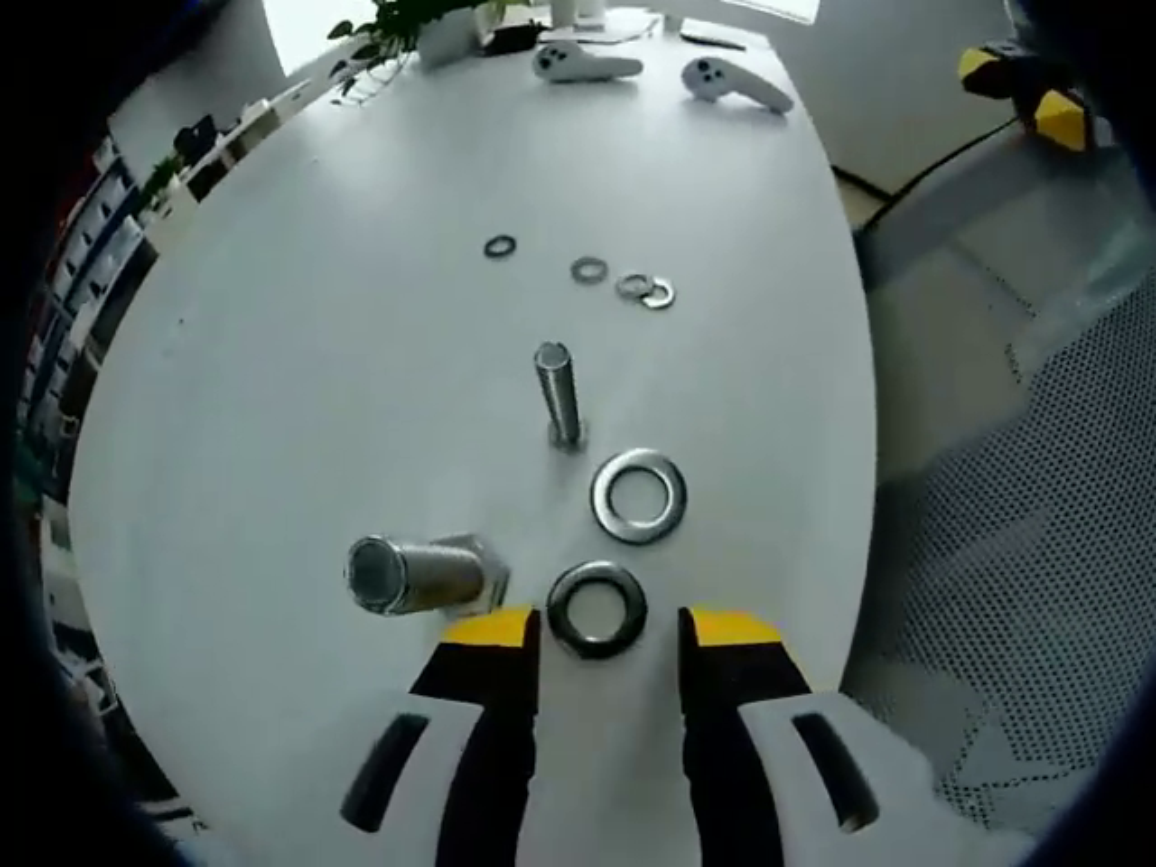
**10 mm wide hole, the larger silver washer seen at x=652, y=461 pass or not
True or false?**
false

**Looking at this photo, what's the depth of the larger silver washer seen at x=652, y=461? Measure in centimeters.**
about 15.0 cm

